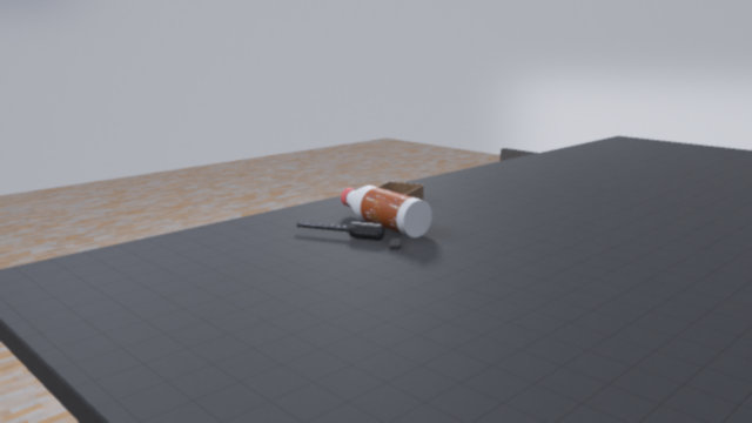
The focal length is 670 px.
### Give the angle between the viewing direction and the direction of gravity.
75 degrees

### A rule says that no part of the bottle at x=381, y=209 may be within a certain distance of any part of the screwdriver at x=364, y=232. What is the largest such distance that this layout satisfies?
0.017 m

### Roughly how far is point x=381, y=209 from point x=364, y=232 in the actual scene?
0.055 m

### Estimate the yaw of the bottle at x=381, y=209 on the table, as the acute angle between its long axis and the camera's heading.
38 degrees

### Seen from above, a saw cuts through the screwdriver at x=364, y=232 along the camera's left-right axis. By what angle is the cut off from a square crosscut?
71 degrees

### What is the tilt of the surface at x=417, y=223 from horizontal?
90 degrees

